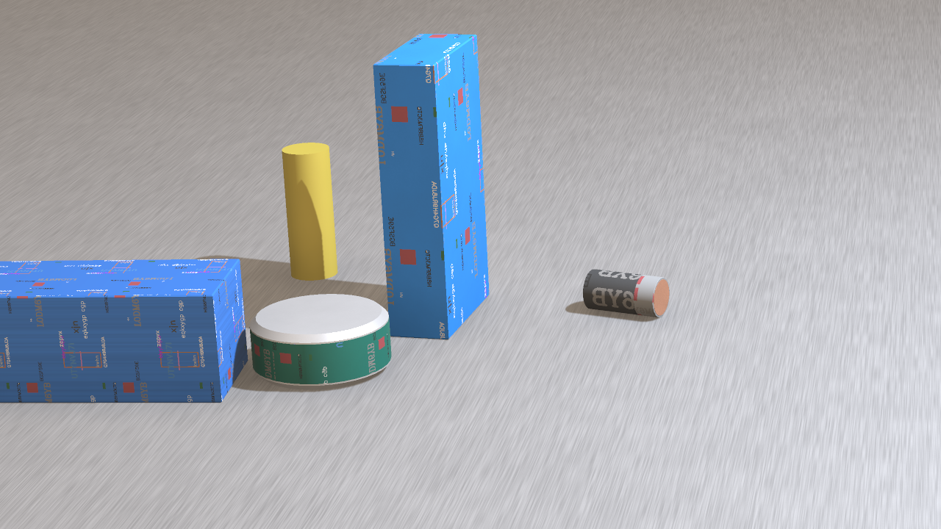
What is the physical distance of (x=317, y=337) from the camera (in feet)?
4.409

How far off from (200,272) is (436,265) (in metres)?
0.150

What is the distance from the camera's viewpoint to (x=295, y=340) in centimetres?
134.5

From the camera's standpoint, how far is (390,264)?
4.678 ft

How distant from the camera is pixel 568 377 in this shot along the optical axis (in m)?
1.355

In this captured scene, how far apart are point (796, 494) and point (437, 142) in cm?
34.9

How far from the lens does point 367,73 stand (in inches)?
86.31

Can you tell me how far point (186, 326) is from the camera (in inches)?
52.34

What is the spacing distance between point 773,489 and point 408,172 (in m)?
0.345

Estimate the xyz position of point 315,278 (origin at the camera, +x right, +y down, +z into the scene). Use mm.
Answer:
(-107, 9, 1563)

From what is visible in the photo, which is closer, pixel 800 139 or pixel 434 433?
pixel 434 433

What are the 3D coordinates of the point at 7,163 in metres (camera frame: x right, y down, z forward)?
(-0.392, -0.086, 1.920)

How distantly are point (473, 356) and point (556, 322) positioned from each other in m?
0.078

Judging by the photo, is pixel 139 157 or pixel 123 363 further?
pixel 139 157

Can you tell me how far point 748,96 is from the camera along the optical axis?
202.3 centimetres

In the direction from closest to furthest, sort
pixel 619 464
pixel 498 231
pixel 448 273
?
pixel 619 464
pixel 448 273
pixel 498 231

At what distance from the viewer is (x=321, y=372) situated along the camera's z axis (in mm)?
1348
